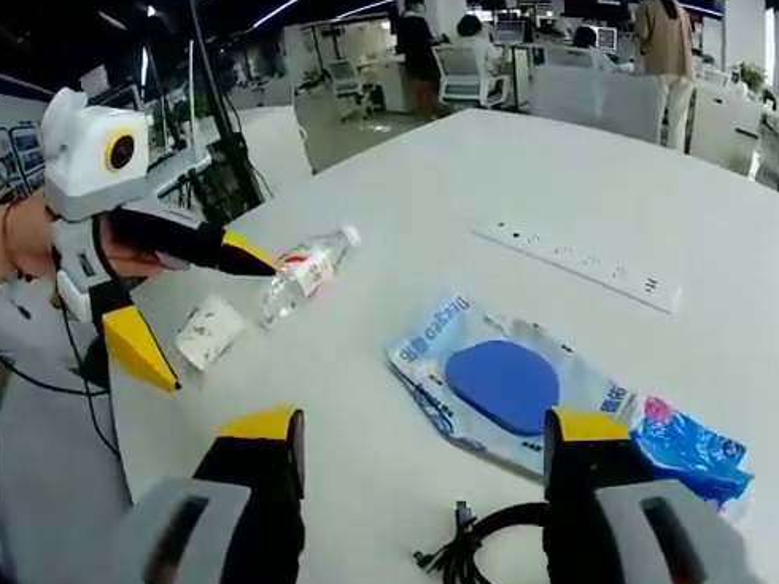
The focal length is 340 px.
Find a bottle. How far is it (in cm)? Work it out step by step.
Position in the image: (312, 263)
Opposite edges: (289, 252), (319, 285)
Apparent size = √((319 − 289)² + (285 − 252)²) = 45 px
Physical size ≈ 5.6 cm
Distance from the camera = focal length × physical size ÷ apparent size = 340 × 5.6 ÷ 45 = 42.3 cm
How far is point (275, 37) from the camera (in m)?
4.003
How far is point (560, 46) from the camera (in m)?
2.133
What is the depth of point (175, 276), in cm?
51.2
